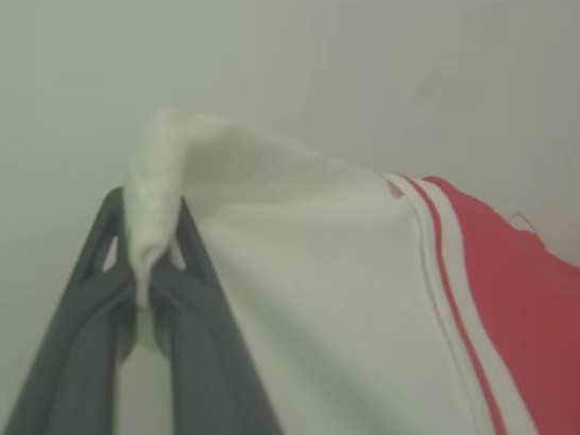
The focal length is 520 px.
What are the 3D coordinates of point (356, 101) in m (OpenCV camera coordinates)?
(0.026, -0.048, 0.221)

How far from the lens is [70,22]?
0.182 m

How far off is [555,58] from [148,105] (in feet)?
0.546

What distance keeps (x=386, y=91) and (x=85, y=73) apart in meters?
0.123

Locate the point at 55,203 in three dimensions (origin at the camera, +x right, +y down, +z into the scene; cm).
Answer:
(-10.2, -0.5, 21.2)

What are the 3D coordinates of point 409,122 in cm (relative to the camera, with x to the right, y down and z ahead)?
(4.8, -4.0, 22.9)

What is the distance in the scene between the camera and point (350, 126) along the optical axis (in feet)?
0.738

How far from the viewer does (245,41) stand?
20.1 cm

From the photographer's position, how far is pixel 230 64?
203 millimetres

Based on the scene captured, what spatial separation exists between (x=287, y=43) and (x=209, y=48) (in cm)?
3.1

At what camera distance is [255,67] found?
0.206 meters

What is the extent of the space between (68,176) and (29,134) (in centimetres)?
2.4

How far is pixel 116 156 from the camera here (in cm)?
20.9

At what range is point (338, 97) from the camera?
0.219 metres

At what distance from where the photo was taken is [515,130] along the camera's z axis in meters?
0.241

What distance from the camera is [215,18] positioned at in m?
0.194

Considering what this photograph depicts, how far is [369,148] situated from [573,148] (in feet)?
0.290
